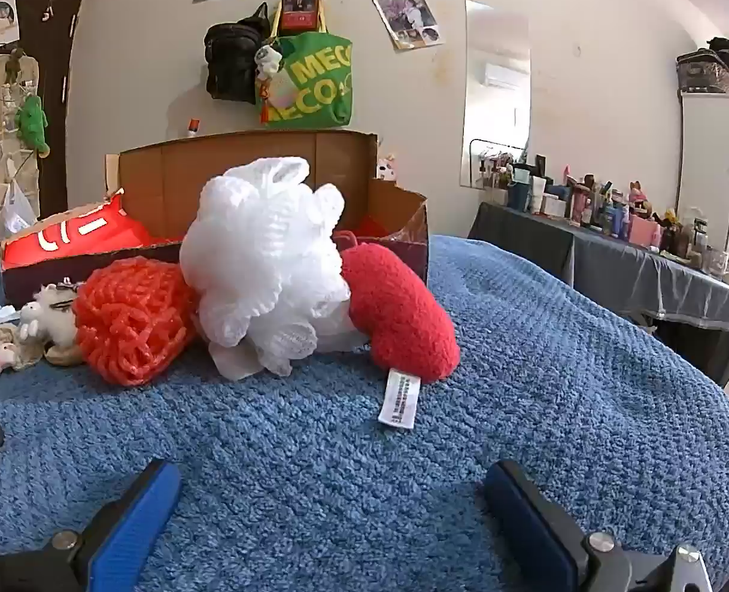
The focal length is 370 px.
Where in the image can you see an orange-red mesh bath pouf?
(131,324)

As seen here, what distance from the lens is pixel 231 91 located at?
1131 mm

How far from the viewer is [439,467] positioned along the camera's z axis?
0.107m

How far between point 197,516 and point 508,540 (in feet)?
0.284

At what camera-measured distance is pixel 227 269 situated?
0.141m

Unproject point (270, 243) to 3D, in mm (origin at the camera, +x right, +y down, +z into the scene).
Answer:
(-35, -21, 137)

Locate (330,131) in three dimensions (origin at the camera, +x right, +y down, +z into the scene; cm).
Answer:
(-4.0, -21.9, 45.1)

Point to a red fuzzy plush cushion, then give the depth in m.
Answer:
(403,312), 0.156 m

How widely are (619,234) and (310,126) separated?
1.273 metres

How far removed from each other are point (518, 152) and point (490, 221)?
388 mm

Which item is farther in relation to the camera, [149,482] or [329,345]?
[329,345]

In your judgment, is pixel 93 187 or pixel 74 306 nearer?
pixel 74 306

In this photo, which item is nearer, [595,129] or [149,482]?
[149,482]

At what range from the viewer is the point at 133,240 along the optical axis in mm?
405

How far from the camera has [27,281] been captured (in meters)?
0.204

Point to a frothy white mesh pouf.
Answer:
[272, 267]

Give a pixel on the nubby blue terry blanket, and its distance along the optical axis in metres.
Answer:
(541,399), 0.148 metres

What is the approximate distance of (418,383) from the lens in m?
0.151

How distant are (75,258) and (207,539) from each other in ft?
0.768

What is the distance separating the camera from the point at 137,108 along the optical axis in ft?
3.939

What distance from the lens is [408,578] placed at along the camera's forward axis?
6.8 cm
